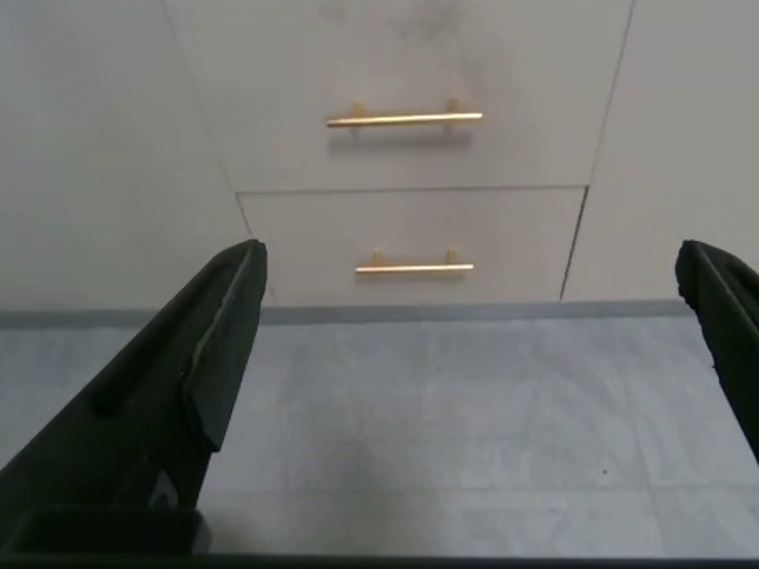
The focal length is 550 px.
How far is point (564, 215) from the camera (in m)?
0.646
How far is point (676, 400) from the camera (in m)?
0.802
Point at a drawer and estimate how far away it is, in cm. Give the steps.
Position in the image: (298, 52)
Opposite edges: (200, 92), (611, 83)
Apparent span = sqrt((611 - 200)^2 + (92 - 83)^2) = 411 px
Physical span ≈ 38.7 cm
Depth = focal length * physical span / apparent span = 550 * 38.7 / 411 = 51.8 cm
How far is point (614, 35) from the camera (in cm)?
48.3
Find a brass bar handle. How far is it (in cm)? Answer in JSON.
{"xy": [361, 117], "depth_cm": 52.4}
